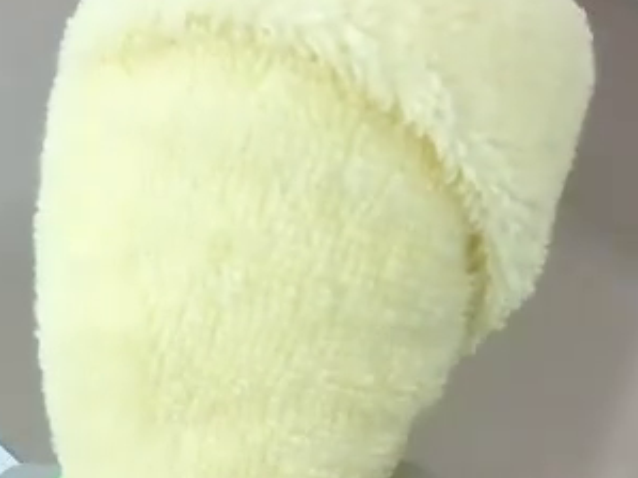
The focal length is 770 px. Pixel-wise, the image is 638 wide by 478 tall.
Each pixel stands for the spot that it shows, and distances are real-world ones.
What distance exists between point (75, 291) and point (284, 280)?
2.7 cm

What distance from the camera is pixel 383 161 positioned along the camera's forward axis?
0.082 meters

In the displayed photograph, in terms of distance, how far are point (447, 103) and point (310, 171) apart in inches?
0.64

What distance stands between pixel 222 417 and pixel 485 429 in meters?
0.220

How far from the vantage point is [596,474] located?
0.902ft

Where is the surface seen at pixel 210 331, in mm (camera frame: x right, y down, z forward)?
(-12, 10, 86)

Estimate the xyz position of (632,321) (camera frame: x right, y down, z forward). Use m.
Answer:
(0.116, 0.031, 0.268)

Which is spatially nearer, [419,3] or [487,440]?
[419,3]

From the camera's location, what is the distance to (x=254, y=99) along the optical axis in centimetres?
8.1

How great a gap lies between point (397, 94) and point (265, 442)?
0.138ft

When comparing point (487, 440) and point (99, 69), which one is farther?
point (487, 440)

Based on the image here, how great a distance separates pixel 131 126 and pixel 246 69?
0.050 ft

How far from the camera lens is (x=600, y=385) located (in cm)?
27.3

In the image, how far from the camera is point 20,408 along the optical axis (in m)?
0.357

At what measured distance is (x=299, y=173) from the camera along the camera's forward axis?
8.2cm

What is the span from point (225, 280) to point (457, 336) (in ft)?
0.100

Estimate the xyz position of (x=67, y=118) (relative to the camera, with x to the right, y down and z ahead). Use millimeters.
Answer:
(-31, -15, 90)

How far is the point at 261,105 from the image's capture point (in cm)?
8.1

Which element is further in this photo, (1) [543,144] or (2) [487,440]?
(2) [487,440]

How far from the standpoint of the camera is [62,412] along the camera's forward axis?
9.5 centimetres

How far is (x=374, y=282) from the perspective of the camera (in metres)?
0.085
